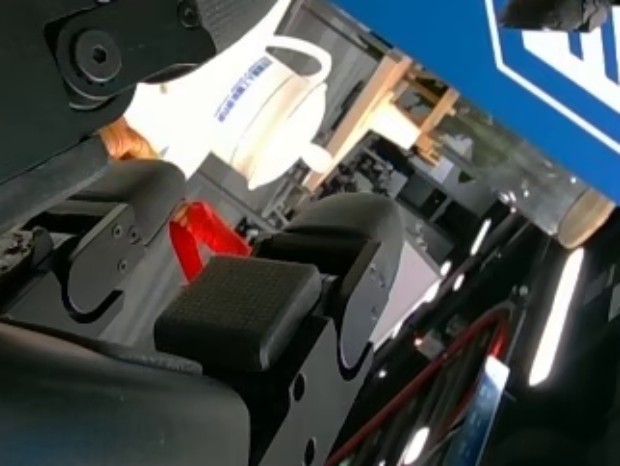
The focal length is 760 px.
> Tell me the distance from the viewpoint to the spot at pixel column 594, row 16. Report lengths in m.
About 0.34 meters
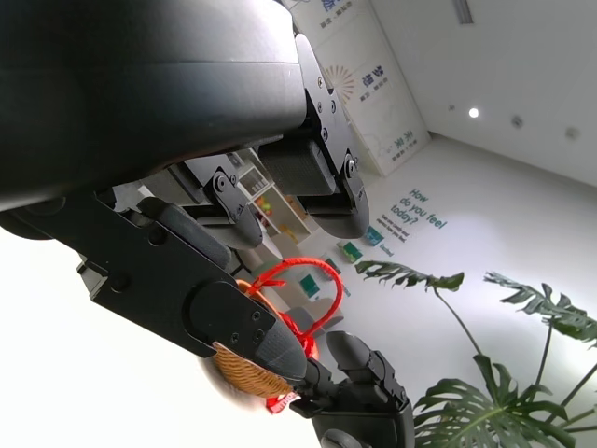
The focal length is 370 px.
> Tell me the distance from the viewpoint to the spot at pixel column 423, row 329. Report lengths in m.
About 2.69 meters
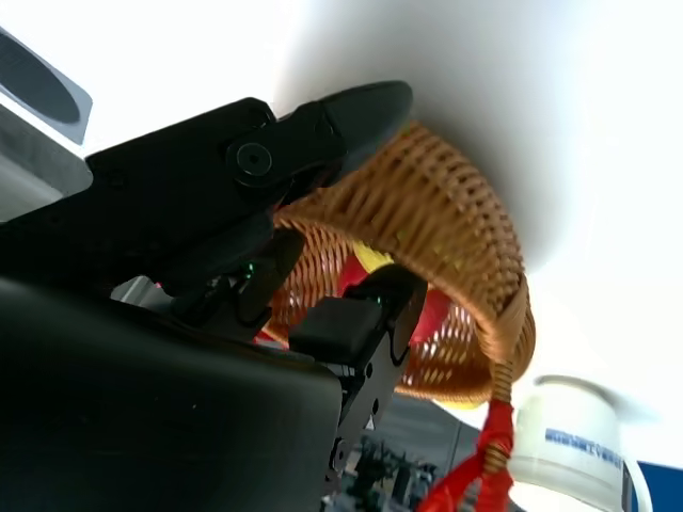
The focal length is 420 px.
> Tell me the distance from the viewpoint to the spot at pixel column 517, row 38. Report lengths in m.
About 0.15 meters
